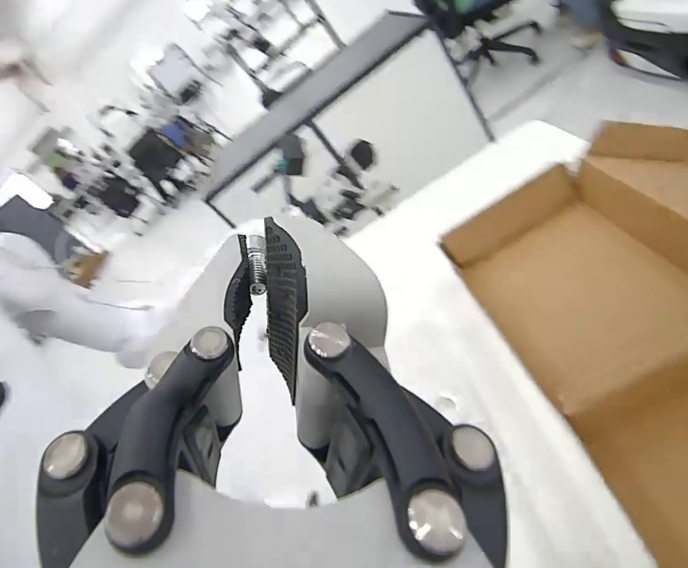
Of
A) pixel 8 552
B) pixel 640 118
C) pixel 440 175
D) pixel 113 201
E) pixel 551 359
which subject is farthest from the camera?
pixel 113 201

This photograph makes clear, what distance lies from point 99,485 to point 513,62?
277.4 centimetres

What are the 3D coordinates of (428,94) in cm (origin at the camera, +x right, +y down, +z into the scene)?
(20.5, -47.4, 99.1)

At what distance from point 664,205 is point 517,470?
1.131 feet

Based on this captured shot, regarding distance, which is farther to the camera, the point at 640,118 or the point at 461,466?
the point at 640,118

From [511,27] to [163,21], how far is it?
15.868 feet

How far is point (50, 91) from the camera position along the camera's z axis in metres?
5.246

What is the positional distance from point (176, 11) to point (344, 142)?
5632 mm

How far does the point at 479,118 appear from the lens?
3.454 feet

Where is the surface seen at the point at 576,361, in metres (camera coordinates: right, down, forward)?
(0.263, 0.089, 0.495)

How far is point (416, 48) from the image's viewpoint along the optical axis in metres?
0.918

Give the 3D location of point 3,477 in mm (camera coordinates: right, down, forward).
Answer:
(-308, 178, 332)

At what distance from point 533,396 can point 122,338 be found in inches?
23.83

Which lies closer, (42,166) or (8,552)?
(8,552)

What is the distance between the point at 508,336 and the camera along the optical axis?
1.702 feet

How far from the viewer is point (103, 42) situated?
4.983 metres

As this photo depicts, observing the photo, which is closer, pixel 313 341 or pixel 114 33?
pixel 313 341

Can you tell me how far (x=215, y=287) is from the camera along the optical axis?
0.341 ft

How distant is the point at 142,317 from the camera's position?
2.157ft

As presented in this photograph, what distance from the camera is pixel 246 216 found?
1.071m

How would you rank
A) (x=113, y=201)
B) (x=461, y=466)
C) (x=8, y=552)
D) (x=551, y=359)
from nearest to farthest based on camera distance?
(x=461, y=466) < (x=8, y=552) < (x=551, y=359) < (x=113, y=201)

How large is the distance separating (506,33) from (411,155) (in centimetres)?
186.8

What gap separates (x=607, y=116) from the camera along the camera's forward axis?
5.465 feet
